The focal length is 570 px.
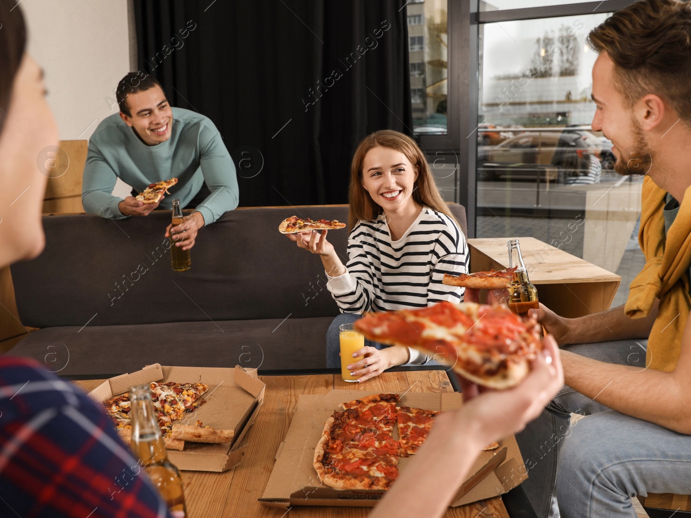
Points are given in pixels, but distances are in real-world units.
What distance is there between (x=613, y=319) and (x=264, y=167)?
10.4 ft

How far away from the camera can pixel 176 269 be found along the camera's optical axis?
2.99 m

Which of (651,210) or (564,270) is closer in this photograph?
(651,210)

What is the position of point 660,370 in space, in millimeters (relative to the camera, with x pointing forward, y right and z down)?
(1500, 829, 293)

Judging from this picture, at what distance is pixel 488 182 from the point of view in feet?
15.1

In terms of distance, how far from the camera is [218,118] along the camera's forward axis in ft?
14.7

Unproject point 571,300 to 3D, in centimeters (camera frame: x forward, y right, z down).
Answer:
(280, 111, 21)

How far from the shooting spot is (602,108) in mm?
1575

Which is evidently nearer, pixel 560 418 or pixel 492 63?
pixel 560 418

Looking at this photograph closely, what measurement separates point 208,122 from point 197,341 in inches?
47.6

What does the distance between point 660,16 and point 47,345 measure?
2.80 meters

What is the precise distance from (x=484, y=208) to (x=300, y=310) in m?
2.22

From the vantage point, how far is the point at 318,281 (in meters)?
2.99

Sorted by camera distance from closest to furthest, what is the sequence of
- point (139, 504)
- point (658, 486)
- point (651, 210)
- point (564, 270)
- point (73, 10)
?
point (139, 504) < point (658, 486) < point (651, 210) < point (564, 270) < point (73, 10)

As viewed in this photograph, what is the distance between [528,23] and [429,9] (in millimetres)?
733

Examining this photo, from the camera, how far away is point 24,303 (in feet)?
9.90

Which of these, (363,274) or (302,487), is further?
(363,274)

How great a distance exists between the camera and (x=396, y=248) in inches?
91.8

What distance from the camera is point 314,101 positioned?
14.1 ft

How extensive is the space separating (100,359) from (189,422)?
144cm

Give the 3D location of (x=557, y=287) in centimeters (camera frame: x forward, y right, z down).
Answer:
(287, 107, 14)

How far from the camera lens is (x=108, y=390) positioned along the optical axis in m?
1.51

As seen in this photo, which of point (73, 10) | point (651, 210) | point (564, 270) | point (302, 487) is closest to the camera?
point (302, 487)
